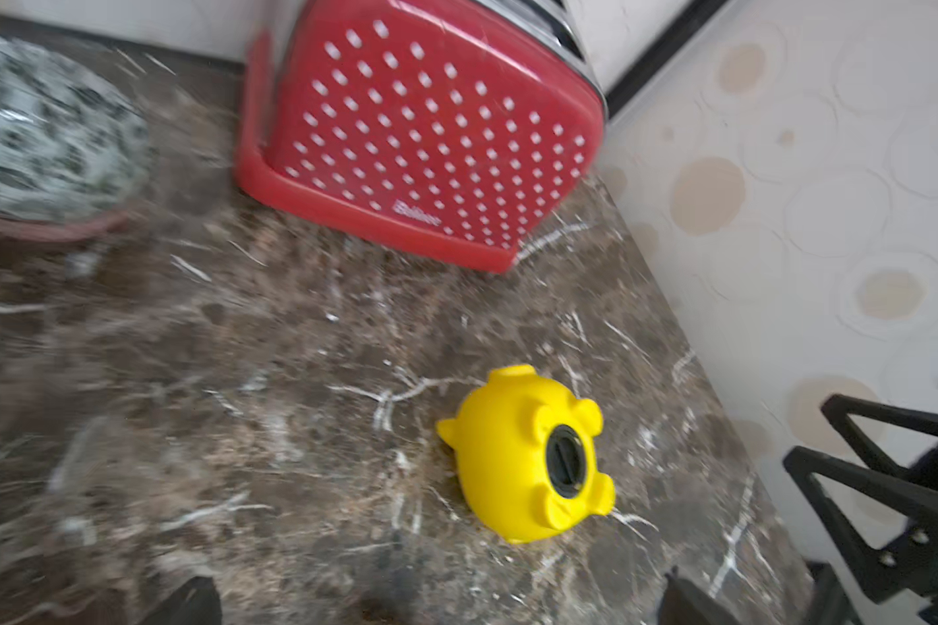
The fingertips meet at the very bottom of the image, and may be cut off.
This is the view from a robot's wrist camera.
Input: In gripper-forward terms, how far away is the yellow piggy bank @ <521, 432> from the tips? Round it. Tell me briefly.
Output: 17 centimetres.
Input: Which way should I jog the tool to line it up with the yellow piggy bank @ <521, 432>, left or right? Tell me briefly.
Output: Right!
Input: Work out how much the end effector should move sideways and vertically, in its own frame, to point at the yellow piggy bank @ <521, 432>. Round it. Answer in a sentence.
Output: The gripper should go 5 centimetres right and 8 centimetres down.
